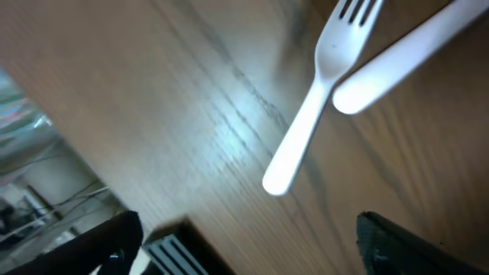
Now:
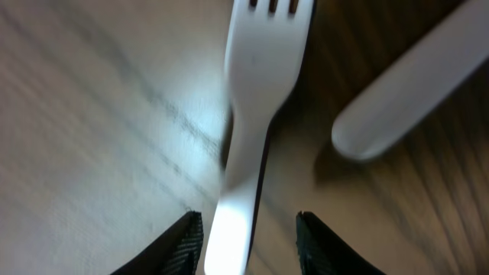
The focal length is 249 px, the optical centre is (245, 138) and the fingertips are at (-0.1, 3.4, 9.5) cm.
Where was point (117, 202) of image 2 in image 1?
[202, 137]
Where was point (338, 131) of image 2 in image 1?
[336, 96]
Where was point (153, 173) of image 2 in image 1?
[229, 121]
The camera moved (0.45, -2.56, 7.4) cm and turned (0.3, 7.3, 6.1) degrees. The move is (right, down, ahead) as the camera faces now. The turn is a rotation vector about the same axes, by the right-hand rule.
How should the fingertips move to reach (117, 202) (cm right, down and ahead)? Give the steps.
Same point in image 1: (202, 137)
Lens distortion: small
Corrected for the turn = (202, 137) rotated by (-0.3, -7.3, -6.1) degrees = (169, 145)
Disparity in y = 145 − 202 = -57 px
Pixels from centre = 145 − 138 = 7 px
Depth = (focal length × move down − pixels from centre × move ahead) ÷ disparity = (249 × (-2.56) − 7 × 7.4) ÷ (-57) = (-637.44 − 51.8) ÷ (-57) = -689.24 ÷ (-57) = 12.1 cm
Right of the camera = (x − centre x) × depth ÷ focal length = (117 − 245) × 12.1 ÷ 249 = -6.2 cm
Down from the camera = (y − centre y) × depth ÷ focal length = (202 − 138) × 12.1 ÷ 249 = 3.1 cm
Offset = (right, down, depth) − fingertips = (-6.2, 3.1, 12.1) − (-0.1, 3.4, 9.5) = (-6.1, -0.3, 2.6) cm
Would the fingertips close on that exact spot? no
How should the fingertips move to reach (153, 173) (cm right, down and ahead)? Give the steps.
Same point in image 1: (229, 121)
Lens distortion: small
Corrected for the turn = (229, 121) rotated by (-0.3, -7.3, -6.1) degrees = (195, 126)
Disparity in y = 126 − 173 = -47 px
Pixels from centre = 126 − 138 = -12 px
Depth = (focal length × move down − pixels from centre × move ahead) ÷ disparity = (249 × (-2.56) − (-12) × 7.4) ÷ (-47) = (-637.44 − (-88.8)) ÷ (-47) = -548.64 ÷ (-47) = 11.7 cm
Right of the camera = (x − centre x) × depth ÷ focal length = (153 − 245) × 11.7 ÷ 249 = -4.3 cm
Down from the camera = (y − centre y) × depth ÷ focal length = (173 − 138) × 11.7 ÷ 249 = 1.6 cm
Offset = (right, down, depth) − fingertips = (-4.3, 1.6, 11.7) − (-0.1, 3.4, 9.5) = (-4.2, -1.8, 2.2) cm
Would the fingertips close on that exact spot? no
